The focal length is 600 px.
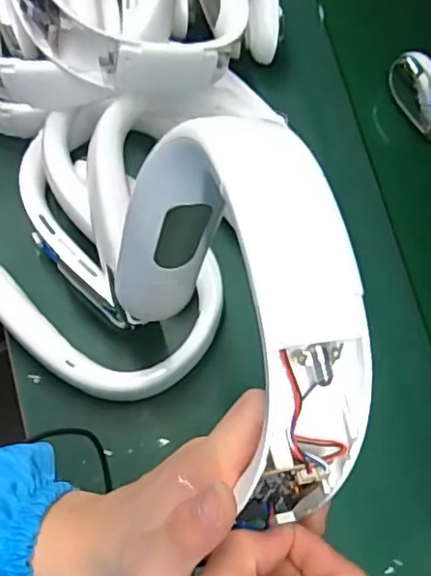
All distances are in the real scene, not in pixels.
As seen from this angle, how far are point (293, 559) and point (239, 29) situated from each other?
458 mm

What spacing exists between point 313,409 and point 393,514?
0.36m

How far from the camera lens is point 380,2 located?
121.1cm

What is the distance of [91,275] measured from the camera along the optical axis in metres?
0.55

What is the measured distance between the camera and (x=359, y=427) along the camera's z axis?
0.736 feet

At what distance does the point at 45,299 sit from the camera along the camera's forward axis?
59.3 centimetres

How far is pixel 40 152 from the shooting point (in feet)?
1.97

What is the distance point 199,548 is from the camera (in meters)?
0.20

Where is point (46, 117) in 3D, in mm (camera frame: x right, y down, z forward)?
(-157, -149, 596)

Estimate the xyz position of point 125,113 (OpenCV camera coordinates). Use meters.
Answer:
(-0.076, -0.138, 0.540)

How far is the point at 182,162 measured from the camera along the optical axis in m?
0.28

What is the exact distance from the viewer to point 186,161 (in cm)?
28.0

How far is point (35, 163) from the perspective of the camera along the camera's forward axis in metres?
0.59

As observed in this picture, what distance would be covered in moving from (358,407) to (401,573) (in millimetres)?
363

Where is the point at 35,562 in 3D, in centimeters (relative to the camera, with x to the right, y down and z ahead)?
(-8.0, 12.2, 24.6)
